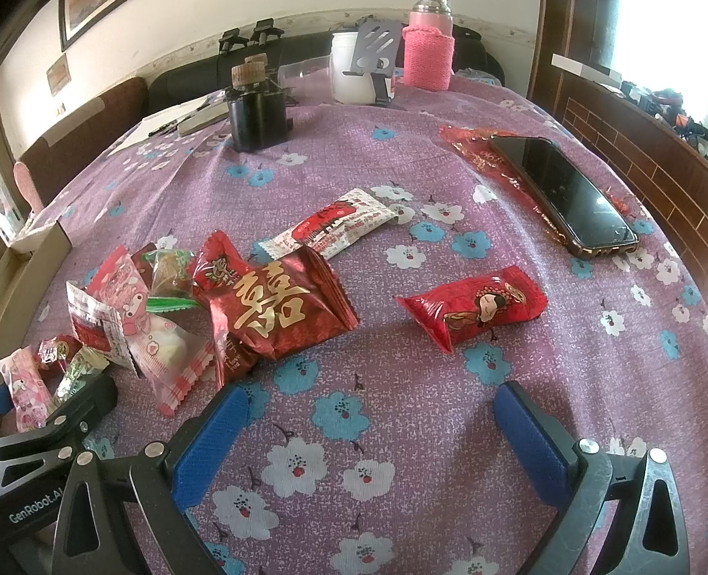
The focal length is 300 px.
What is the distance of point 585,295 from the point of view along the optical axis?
135 mm

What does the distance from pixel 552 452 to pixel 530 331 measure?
7.2 cm

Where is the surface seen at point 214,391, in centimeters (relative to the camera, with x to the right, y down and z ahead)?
(-6.3, 4.5, 11.5)

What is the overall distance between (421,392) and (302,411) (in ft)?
0.159

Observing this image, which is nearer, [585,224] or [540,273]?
[540,273]

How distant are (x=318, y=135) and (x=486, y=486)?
0.297 metres

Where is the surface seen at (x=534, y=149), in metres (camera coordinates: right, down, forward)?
(0.172, -0.137, 0.223)

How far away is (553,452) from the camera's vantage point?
5.7 centimetres

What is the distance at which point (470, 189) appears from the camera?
17.9 cm

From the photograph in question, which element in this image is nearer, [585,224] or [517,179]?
[585,224]

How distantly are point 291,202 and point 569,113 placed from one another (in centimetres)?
125.7

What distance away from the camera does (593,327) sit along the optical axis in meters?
0.120

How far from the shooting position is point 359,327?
13.1 cm

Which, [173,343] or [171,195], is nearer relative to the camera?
[173,343]

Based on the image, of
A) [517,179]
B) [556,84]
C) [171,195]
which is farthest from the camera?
[556,84]

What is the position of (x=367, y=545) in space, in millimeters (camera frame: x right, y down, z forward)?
(3, 89, 72)

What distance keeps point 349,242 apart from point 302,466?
114mm

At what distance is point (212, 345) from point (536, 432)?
135mm

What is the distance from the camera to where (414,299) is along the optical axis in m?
0.124

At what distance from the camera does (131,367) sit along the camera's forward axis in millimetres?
121

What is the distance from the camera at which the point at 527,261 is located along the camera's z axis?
13.4 centimetres

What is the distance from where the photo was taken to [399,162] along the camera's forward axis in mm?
218

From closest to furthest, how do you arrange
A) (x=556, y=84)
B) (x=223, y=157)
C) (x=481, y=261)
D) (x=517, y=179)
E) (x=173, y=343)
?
(x=173, y=343)
(x=481, y=261)
(x=517, y=179)
(x=223, y=157)
(x=556, y=84)
